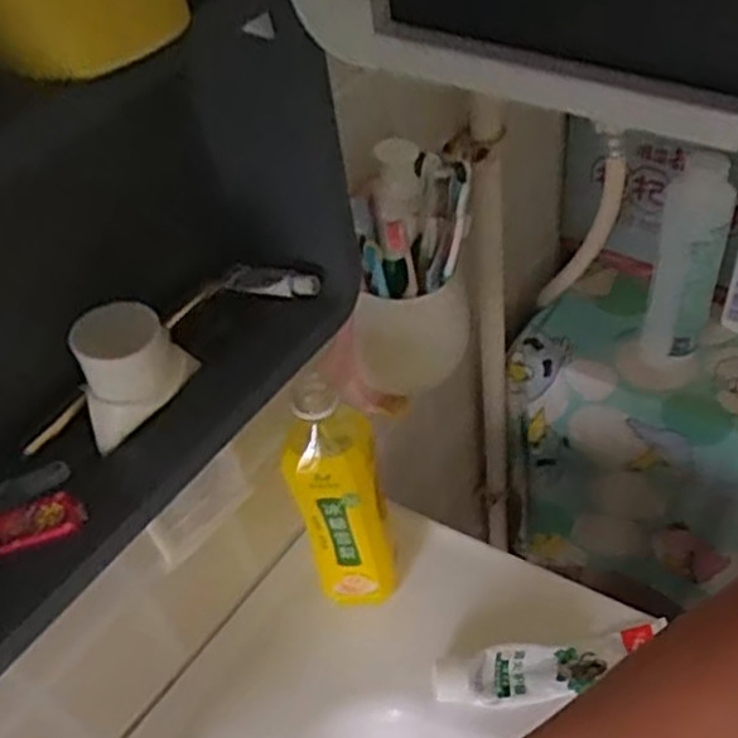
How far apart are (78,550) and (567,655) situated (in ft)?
1.156

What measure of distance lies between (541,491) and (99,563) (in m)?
0.660

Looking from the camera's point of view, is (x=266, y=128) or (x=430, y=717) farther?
(x=430, y=717)

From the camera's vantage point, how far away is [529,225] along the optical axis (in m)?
1.031

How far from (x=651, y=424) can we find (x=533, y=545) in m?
0.266

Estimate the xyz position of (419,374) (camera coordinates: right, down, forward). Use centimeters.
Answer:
(4.6, 1.0, 70.6)

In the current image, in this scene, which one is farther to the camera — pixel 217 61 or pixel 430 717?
pixel 430 717

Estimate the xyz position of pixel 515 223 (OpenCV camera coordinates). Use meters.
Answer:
(0.180, -0.159, 1.029)

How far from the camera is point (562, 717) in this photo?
14.13 inches

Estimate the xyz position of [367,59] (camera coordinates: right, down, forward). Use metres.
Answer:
(0.005, -0.128, 0.414)

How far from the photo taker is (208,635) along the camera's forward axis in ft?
2.088

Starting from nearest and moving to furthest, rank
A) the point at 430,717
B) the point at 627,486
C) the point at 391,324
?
the point at 430,717, the point at 391,324, the point at 627,486

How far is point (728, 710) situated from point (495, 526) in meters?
0.713

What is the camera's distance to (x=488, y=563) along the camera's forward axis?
677 millimetres

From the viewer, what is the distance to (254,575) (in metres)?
0.669

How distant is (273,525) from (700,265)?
0.463 metres

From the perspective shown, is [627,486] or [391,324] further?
[627,486]

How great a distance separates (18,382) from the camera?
43.9 cm

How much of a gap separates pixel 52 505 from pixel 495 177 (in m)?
0.510

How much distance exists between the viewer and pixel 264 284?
0.532 metres

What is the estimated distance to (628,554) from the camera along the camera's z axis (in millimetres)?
981

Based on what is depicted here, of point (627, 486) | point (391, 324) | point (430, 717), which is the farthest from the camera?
point (627, 486)

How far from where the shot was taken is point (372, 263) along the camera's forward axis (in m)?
0.641
